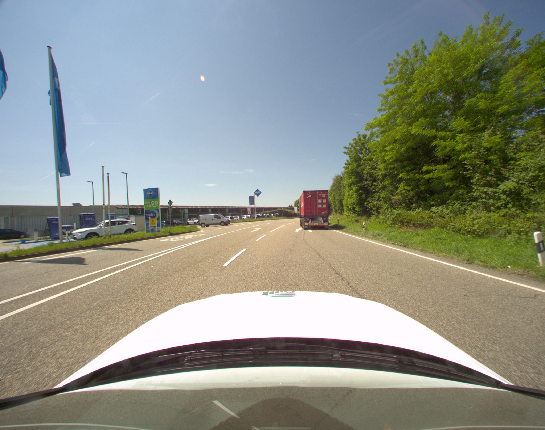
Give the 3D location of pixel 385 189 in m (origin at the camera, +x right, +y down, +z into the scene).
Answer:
(10.05, -2.23, 18.72)

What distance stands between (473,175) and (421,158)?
4948 mm

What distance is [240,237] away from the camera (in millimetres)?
13894

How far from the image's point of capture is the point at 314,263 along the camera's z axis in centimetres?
633

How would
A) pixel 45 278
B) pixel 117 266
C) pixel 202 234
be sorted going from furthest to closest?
pixel 202 234
pixel 117 266
pixel 45 278

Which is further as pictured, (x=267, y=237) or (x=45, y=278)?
(x=267, y=237)

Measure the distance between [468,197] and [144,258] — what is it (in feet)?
51.6

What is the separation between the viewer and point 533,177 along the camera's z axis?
7.95m

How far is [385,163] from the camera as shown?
16.1 metres

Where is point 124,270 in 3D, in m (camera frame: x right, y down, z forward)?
(-4.21, 1.56, 5.64)

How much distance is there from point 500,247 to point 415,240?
3.08 meters

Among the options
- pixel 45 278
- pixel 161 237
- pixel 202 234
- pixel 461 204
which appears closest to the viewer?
pixel 45 278

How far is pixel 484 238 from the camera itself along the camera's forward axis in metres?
8.23

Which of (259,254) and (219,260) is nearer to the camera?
(219,260)

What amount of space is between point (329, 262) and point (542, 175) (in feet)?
28.7

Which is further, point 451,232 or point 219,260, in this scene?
point 451,232

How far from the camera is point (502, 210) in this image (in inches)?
320

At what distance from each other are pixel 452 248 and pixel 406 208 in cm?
945

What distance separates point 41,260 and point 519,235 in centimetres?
1683

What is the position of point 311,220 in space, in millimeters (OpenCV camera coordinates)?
(3525, 659, 20547)

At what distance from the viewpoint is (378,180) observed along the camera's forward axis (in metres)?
19.2

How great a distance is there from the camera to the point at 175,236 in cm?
1531

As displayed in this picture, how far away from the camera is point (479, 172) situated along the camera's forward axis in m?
9.64
